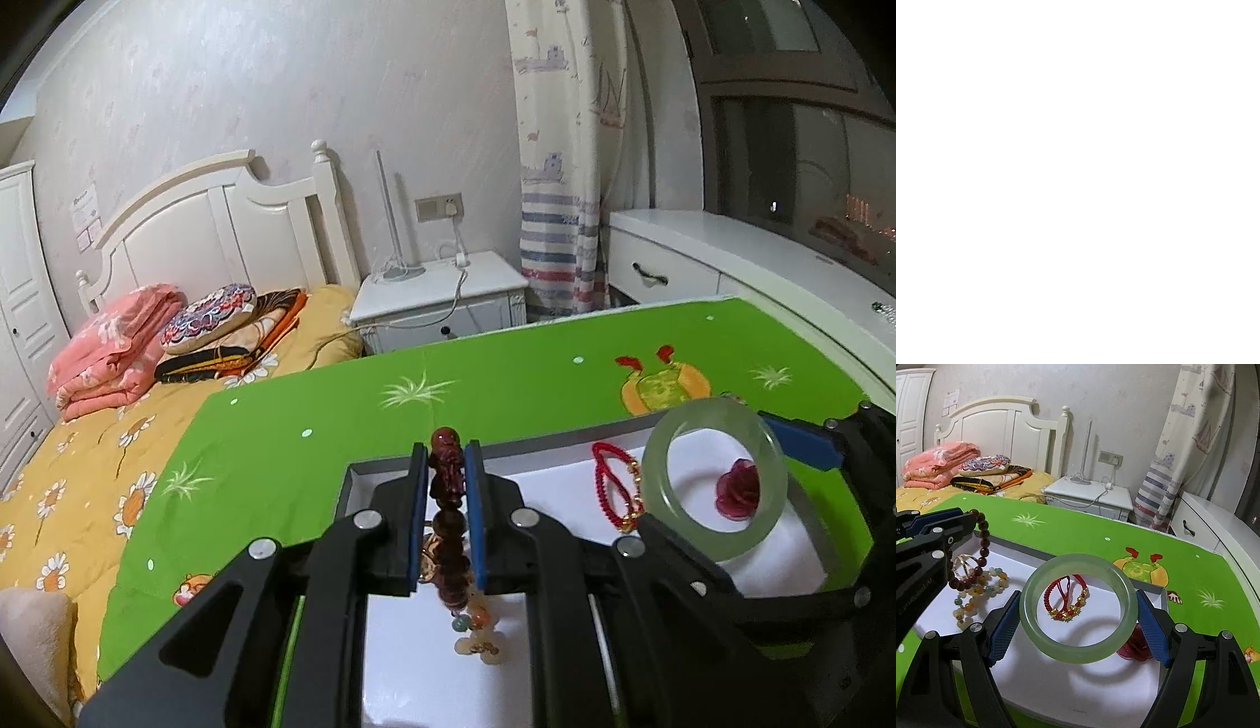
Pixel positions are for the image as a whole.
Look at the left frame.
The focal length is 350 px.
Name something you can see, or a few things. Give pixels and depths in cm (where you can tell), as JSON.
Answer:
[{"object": "bed", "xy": [85, 459]}, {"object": "white nightstand", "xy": [438, 287], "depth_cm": 102.4}, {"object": "dark red bead bracelet", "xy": [448, 521]}]

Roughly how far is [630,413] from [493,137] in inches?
46.36

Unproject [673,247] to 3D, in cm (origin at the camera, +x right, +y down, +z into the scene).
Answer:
(43.8, -23.3, 53.1)

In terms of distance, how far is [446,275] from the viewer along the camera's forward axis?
43.57 inches

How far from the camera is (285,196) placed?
104.2 centimetres

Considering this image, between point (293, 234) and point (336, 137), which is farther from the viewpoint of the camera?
point (293, 234)

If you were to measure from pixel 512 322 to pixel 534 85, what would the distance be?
748 millimetres

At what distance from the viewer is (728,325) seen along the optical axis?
32.9 centimetres

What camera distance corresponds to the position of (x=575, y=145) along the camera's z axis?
70.3cm

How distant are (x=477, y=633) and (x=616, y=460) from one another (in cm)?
14.6

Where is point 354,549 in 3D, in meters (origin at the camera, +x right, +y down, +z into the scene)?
(-0.020, 0.040, 0.066)

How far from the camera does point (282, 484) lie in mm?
248

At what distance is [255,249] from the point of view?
112.6 cm

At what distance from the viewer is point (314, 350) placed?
0.845m

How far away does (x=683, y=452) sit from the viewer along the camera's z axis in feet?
0.660

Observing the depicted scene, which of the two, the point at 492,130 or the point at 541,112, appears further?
the point at 492,130

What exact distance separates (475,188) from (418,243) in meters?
0.299

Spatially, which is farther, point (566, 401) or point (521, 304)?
point (521, 304)
